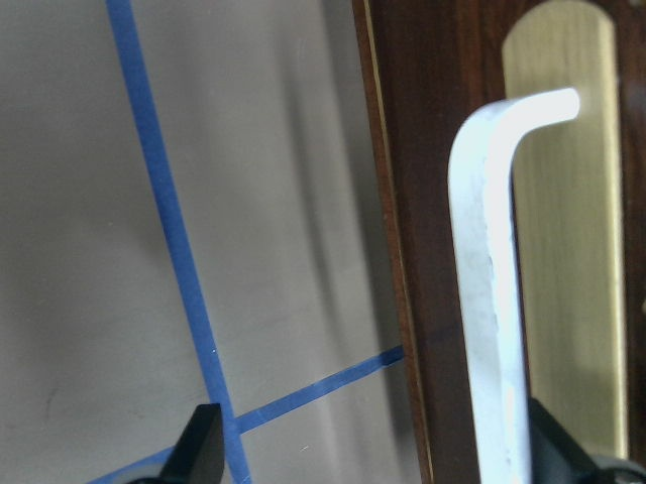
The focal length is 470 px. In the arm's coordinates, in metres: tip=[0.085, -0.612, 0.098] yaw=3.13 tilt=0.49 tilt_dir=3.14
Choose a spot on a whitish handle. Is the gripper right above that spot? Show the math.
Whitish handle: pixel (490, 303)
Going straight down, the gripper lands at: (259, 333)
Offset right in the image ≈ 0.016 m
Offset up in the image ≈ 0.044 m
Image right, in the arm's axes = (cos(yaw), sin(yaw)) = (cos(3.13), sin(3.13)) = (-1.000, 0.012)
Image up, in the arm's axes = (-sin(yaw), cos(yaw)) = (-0.012, -1.000)
Move = offset right × image right + offset up × image up = 0.016 × (-1.000, 0.012) + 0.044 × (-0.012, -1.000) = (-0.017, -0.044) m
New position = tip + move = (0.085, -0.612) + (-0.017, -0.044) = (0.068, -0.656) m
Distance to move = √((-0.017)² + (-0.044)²) = 0.047 m
Lined up (within 0.02 m)? 0.047 ≥ 0.02, so no
